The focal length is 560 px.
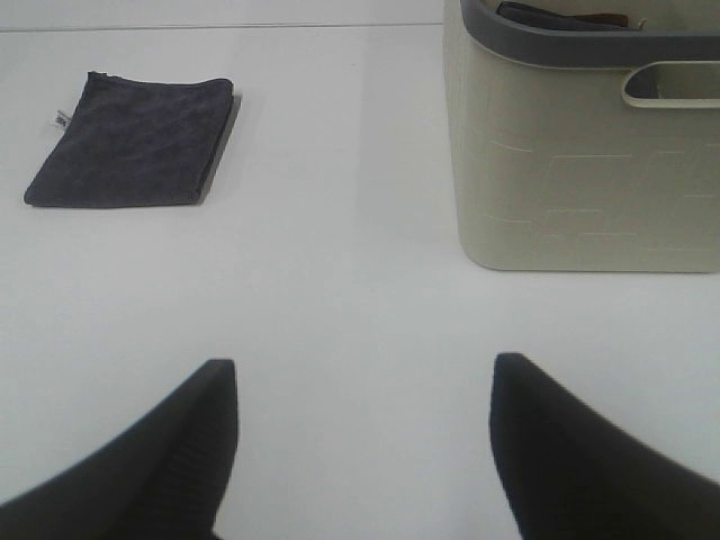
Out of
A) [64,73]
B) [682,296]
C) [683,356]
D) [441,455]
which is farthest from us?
[64,73]

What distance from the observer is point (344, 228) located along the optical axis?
47.9 cm

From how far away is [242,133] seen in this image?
1.856ft

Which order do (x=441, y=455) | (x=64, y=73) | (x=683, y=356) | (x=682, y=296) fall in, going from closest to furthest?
(x=441, y=455) < (x=683, y=356) < (x=682, y=296) < (x=64, y=73)

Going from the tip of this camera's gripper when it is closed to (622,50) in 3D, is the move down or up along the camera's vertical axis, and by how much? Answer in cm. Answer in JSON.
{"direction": "up", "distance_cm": 13.1}

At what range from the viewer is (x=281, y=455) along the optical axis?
35.7 centimetres

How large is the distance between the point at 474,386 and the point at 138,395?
0.749 feet

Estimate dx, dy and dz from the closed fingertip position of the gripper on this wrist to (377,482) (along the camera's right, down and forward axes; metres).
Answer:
(0.010, 0.110, 0.225)

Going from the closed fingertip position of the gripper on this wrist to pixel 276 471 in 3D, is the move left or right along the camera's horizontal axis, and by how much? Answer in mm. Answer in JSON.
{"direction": "left", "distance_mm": 52}

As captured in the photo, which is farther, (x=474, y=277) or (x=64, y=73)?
(x=64, y=73)

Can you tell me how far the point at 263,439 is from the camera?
1.195 ft

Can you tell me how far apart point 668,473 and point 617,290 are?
0.387 metres

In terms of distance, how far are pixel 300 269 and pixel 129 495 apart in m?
0.384

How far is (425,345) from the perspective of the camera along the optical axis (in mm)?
405

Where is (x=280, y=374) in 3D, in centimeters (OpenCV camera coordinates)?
(-5.6, 8.6, 39.4)

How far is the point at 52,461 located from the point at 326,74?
17.84 inches

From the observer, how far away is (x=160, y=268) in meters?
0.457

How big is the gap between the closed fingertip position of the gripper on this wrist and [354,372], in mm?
277

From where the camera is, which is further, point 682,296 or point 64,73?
point 64,73

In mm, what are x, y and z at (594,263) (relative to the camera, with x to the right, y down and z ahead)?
(178, 10, 430)

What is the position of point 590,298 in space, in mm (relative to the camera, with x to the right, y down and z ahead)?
(173, 36, 426)

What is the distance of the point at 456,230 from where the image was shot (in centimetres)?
47.4

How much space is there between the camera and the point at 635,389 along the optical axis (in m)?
0.379

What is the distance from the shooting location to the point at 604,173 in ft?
1.157

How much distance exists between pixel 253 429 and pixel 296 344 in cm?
6.6

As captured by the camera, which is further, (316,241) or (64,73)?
(64,73)

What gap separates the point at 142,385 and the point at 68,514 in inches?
13.86
